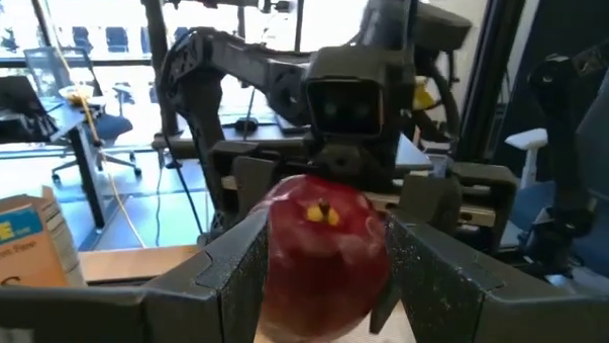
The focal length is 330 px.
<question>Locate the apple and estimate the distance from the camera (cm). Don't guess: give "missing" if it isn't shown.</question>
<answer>(323, 252), 13.4 centimetres</answer>
